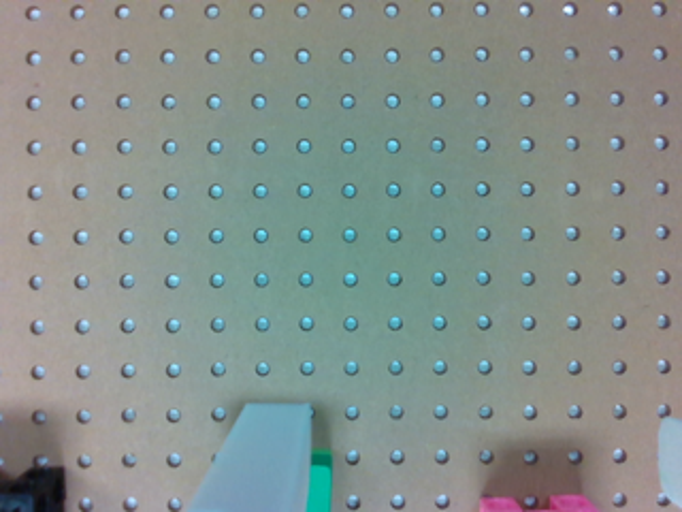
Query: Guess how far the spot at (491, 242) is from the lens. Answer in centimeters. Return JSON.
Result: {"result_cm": 37.2}
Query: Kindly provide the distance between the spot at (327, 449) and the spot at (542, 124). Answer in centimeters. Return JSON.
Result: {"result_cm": 22.0}
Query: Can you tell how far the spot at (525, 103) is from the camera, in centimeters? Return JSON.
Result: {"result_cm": 37.1}
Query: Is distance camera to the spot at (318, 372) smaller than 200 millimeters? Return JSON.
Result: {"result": false}
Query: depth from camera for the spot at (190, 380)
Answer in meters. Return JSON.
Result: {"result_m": 0.373}
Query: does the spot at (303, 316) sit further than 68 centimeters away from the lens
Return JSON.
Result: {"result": false}
